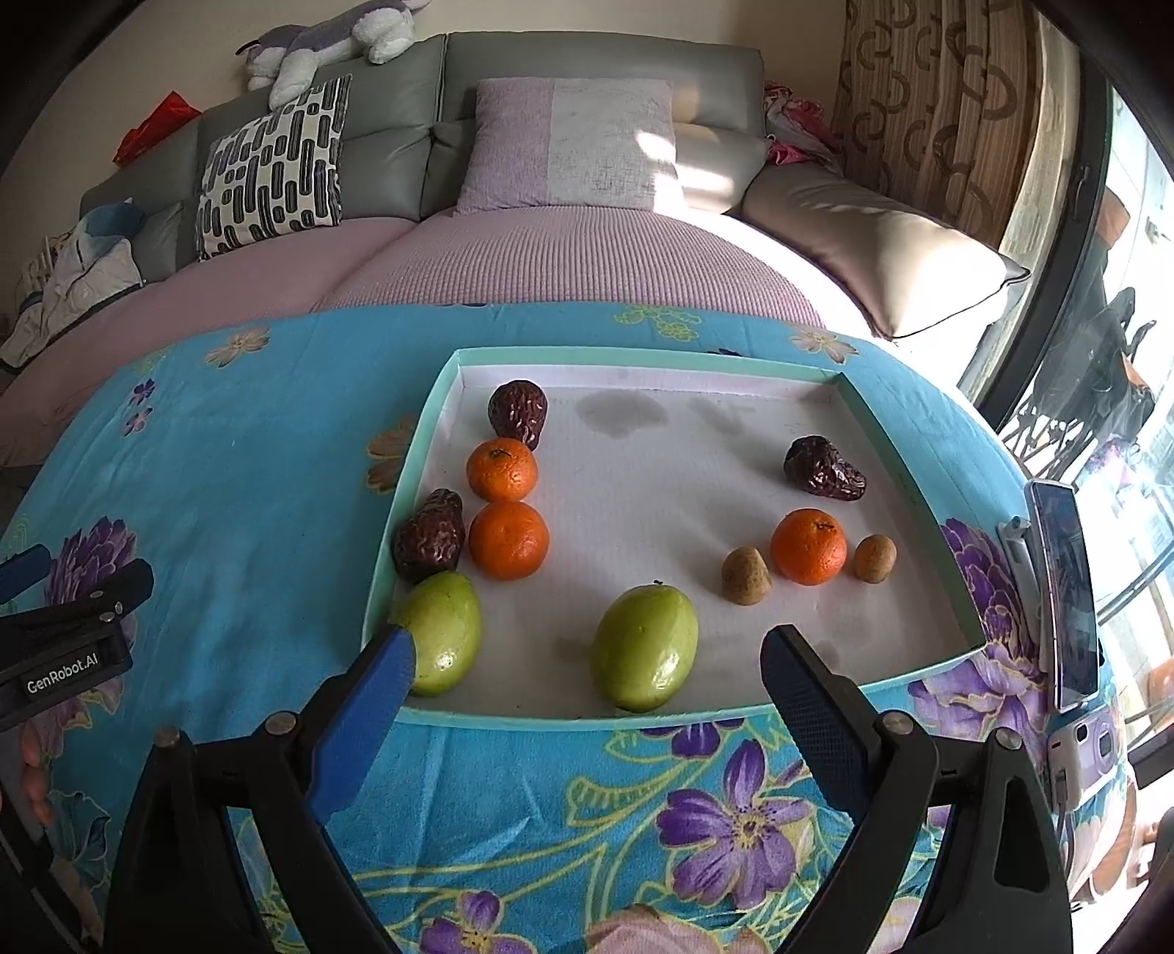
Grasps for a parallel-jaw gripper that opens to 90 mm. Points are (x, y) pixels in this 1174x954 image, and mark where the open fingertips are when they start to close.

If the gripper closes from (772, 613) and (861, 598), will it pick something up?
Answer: No

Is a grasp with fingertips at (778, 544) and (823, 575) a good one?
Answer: No

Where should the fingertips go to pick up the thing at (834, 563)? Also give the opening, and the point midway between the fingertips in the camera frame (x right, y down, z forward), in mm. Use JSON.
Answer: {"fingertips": [[756, 525], [845, 594]], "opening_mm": 61, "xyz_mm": [110, 28, 210]}

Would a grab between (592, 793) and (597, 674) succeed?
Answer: No

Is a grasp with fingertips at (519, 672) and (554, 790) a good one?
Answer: Yes

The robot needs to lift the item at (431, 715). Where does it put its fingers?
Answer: [[535, 671], [627, 795]]

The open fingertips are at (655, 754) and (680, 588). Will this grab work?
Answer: No

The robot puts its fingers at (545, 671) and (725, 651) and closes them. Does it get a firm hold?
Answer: Yes

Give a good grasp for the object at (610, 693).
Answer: [[580, 641], [695, 682]]

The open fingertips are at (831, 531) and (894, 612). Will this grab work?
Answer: Yes

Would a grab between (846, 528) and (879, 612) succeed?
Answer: Yes

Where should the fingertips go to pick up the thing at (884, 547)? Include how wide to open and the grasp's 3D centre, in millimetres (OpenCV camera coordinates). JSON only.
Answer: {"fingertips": [[839, 540], [893, 596]], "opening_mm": 45, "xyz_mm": [155, 34, 210]}

